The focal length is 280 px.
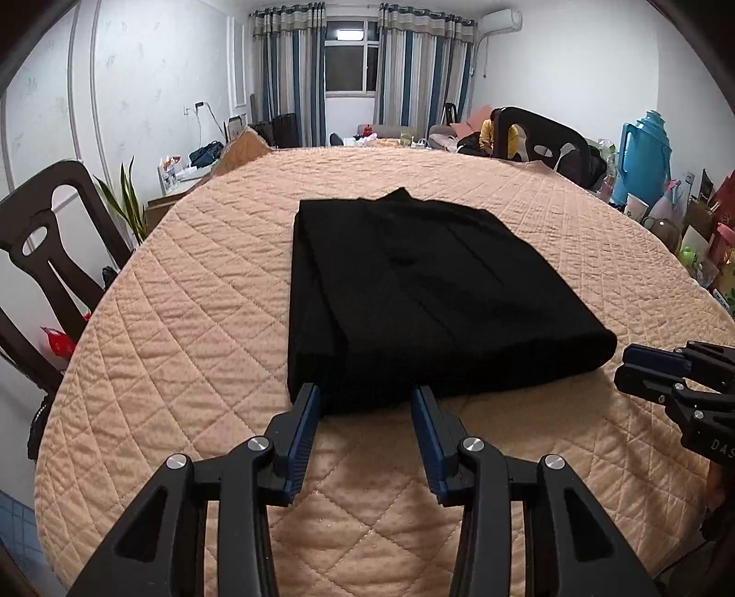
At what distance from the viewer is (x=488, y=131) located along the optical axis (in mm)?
1837

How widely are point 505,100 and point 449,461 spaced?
407.8cm

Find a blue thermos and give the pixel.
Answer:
(643, 155)

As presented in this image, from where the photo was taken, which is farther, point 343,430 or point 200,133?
point 200,133

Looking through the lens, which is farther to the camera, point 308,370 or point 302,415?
point 308,370

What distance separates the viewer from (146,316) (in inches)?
6.94

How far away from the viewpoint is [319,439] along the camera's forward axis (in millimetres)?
123

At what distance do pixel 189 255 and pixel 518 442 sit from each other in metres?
0.30

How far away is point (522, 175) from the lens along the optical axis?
0.52 m

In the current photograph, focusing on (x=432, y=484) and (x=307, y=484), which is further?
(x=307, y=484)

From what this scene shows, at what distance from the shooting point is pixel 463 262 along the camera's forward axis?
0.18m

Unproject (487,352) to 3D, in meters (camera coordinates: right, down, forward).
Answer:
(0.059, 0.017, 0.125)

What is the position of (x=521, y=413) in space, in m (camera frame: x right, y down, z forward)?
(0.087, 0.054, 0.132)

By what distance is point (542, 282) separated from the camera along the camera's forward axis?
173 millimetres

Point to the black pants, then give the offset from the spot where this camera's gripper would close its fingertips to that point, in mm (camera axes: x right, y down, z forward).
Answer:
(426, 294), offset (36, -47, 27)

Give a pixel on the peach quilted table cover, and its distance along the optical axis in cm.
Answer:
[183,321], 17.4 cm

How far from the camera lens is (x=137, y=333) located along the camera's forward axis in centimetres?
16.3

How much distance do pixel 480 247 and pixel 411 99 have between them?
14.453ft

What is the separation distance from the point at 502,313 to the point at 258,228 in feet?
0.79

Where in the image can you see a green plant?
(126,202)

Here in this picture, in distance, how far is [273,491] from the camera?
6.4 cm
